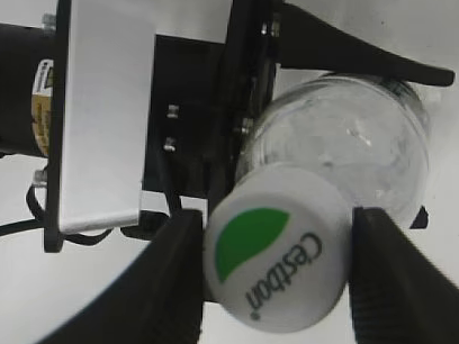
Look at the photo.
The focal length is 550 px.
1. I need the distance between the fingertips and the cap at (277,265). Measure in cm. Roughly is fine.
About 1cm.
